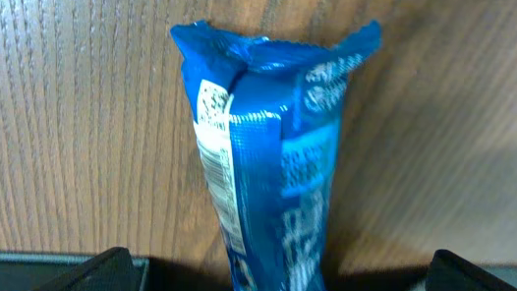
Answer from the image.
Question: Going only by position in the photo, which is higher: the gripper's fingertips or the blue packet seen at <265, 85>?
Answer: the blue packet seen at <265, 85>

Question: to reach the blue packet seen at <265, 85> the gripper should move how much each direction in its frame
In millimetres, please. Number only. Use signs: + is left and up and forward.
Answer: [2, 53, 8]

